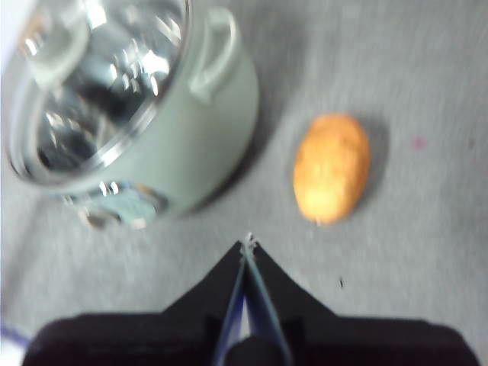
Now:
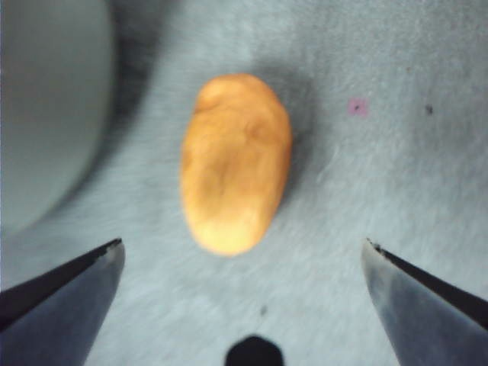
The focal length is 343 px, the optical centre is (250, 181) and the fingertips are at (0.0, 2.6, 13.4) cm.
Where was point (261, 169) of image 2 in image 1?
[347, 163]
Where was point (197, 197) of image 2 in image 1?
[305, 177]
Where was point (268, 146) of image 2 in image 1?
[352, 152]
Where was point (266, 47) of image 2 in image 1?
[356, 108]
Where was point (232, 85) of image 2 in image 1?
[331, 120]
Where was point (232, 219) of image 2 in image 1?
[327, 189]
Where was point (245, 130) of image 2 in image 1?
[338, 140]
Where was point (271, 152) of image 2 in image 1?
[354, 156]
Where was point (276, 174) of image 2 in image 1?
[357, 170]
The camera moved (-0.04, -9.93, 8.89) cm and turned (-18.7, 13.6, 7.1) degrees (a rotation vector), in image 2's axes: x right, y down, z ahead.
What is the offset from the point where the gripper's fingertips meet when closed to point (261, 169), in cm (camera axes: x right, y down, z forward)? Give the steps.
In image 1: (347, 163)
Lens distortion: small
Without the rotation = (347, 163) rotated by (18.7, -13.6, -7.1) degrees = (256, 40)
Parallax in y = 40 - 169 = -129 px
Pixels from centre = 40 - 181 = -141 px
Depth = (focal length * move down - pixels from centre * move ahead) / parallax = (343 * (-9.93) - (-141) * 8.89) / (-129) = (-3405.99 - (-1253.49)) / (-129) = -2152.5 / (-129) = 16.7 cm
Right of the camera = (x - centre x) * depth / focal length = (261 - 250) * 16.7 / 343 = 0.5 cm
Down from the camera = (y - centre y) * depth / focal length = (169 - 181) * 16.7 / 343 = -0.6 cm
From the fingertips = (right, down, depth) - fingertips = (0.5, -0.6, 16.7) - (0.0, 2.6, 13.4) = (0.5, -3.2, 3.3) cm
Would the fingertips close on that exact spot? no
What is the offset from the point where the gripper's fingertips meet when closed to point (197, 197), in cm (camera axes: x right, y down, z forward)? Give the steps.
In image 1: (305, 177)
Lens distortion: small
Without the rotation = (305, 177) rotated by (18.7, -13.6, -7.1) degrees = (215, 59)
Parallax in y = 59 - 197 = -138 px
Pixels from centre = 59 - 181 = -122 px
Depth = (focal length * move down - pixels from centre * move ahead) / parallax = (343 * (-9.93) - (-122) * 8.89) / (-138) = (-3405.99 - (-1084.58)) / (-138) = -2321.41 / (-138) = 16.8 cm
Right of the camera = (x - centre x) * depth / focal length = (197 - 250) * 16.8 / 343 = -2.6 cm
Down from the camera = (y - centre y) * depth / focal length = (197 - 181) * 16.8 / 343 = 0.8 cm
From the fingertips = (right, down, depth) - fingertips = (-2.6, 0.8, 16.8) - (0.0, 2.6, 13.4) = (-2.6, -1.8, 3.4) cm
Would the fingertips close on that exact spot? no
